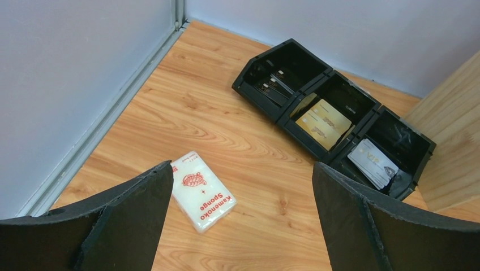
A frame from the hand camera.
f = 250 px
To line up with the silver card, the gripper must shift right.
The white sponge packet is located 22.8 cm from the end effector's fingertips.
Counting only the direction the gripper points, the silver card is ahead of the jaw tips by 18.1 cm.
